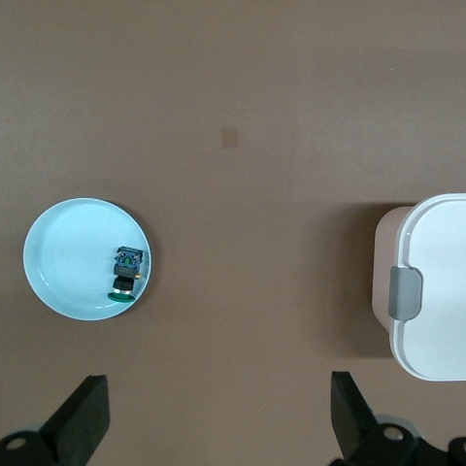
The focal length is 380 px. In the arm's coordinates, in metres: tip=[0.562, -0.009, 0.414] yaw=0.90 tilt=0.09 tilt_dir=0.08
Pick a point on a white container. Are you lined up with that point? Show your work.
White container: pixel (463, 281)
Going straight down, the gripper lands at: (223, 237)
Offset right in the image ≈ 0.286 m
Offset up in the image ≈ -0.037 m
Image right, in the arm's axes = (cos(yaw), sin(yaw)) = (cos(0.90), sin(0.90)) = (0.622, 0.783)
Image up, in the arm's axes = (-sin(yaw), cos(yaw)) = (-0.783, 0.622)
Move = offset right · image right + offset up · image up = 0.286 · (0.622, 0.783) + (-0.037) · (-0.783, 0.622) = (0.207, 0.201) m
Goal = tip + move = (0.562, -0.009) + (0.207, 0.201) = (0.769, 0.192) m
Length of the move = √(0.207² + 0.201²) = 0.289 m
Lined up (within 0.02 m)? 0.289 ≥ 0.02, so no
